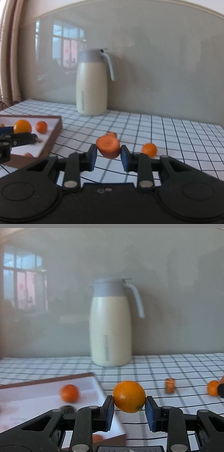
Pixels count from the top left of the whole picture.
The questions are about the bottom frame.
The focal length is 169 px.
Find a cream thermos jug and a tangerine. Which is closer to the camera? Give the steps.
Cream thermos jug: at (110, 327), depth ≈ 47.9 cm
Tangerine: at (69, 393), depth ≈ 32.9 cm
Comparison: 32.9 < 47.9
Closer: tangerine
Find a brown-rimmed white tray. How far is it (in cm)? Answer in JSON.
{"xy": [92, 378], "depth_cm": 38.6}
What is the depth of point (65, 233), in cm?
46.5
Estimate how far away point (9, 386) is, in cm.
31.6
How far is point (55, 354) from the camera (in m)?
0.625
